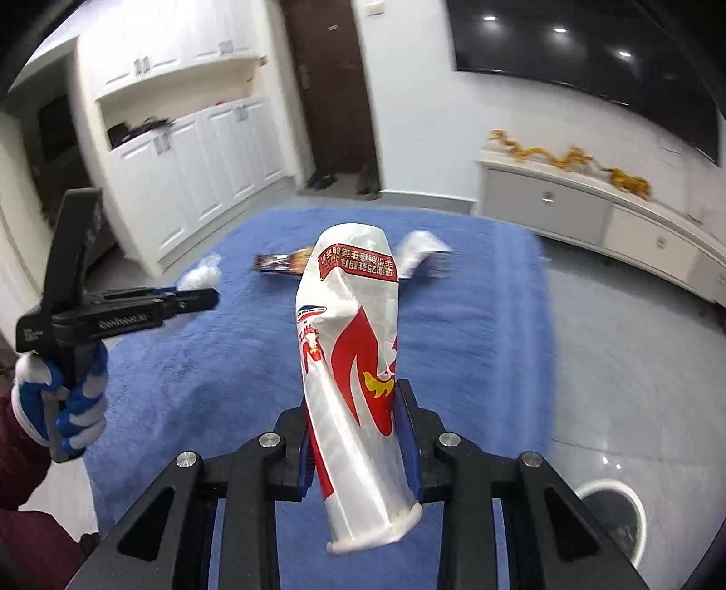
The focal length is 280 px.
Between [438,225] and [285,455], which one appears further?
[438,225]

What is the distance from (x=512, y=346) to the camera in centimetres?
24.1

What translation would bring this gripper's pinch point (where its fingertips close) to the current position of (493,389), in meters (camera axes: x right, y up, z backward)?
(0.114, -0.026, -0.085)

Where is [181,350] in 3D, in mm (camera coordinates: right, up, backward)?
(-229, -43, -308)

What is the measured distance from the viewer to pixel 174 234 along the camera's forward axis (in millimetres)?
1539

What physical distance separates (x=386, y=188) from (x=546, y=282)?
1.514 metres

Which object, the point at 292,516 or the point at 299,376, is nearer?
the point at 292,516

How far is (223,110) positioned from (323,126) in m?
0.914

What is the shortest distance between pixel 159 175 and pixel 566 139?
2.295 m

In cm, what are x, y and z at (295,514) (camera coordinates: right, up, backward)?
(-4.7, -14.6, -16.6)

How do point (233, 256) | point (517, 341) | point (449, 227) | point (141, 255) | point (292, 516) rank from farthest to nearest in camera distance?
1. point (141, 255)
2. point (233, 256)
3. point (449, 227)
4. point (517, 341)
5. point (292, 516)

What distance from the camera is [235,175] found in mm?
1822

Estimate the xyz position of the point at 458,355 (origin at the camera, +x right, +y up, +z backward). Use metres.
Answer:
(0.093, -0.036, -0.246)

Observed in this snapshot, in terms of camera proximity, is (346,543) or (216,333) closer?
(346,543)

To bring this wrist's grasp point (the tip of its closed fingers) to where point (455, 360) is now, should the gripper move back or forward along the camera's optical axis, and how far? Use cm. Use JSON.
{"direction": "forward", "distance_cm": 11.4}

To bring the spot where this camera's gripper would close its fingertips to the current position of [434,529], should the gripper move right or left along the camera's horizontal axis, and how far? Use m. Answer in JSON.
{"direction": "right", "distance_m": 0.051}

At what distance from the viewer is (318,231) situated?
464mm

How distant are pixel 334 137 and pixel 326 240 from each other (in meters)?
2.487

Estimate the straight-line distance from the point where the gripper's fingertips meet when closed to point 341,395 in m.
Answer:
0.037

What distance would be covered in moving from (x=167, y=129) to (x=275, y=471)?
2047 millimetres

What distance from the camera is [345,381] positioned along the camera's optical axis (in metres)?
0.098

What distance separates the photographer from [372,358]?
0.350 ft

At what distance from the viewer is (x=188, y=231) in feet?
5.345

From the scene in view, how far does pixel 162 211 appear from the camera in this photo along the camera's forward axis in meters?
1.388

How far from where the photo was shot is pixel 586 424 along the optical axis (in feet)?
1.800

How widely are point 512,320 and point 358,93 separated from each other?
89.32 inches

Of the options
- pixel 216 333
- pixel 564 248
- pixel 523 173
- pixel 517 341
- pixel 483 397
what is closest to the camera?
pixel 483 397
